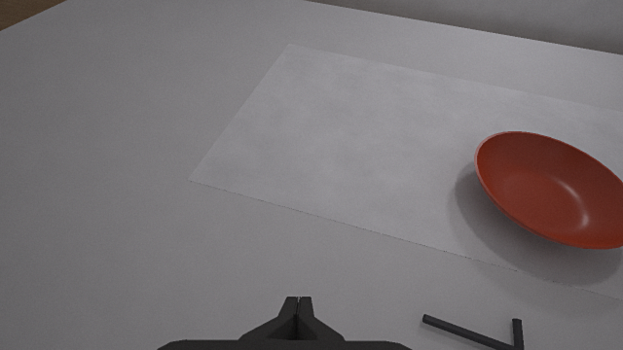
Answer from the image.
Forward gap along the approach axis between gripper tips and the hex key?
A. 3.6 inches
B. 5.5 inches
A
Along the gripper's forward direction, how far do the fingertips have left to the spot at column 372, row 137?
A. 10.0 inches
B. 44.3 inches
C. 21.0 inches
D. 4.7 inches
A
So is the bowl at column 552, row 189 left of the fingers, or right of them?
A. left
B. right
B
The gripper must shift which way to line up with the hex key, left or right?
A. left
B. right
B
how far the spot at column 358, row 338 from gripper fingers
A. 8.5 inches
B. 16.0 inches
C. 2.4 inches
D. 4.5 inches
D
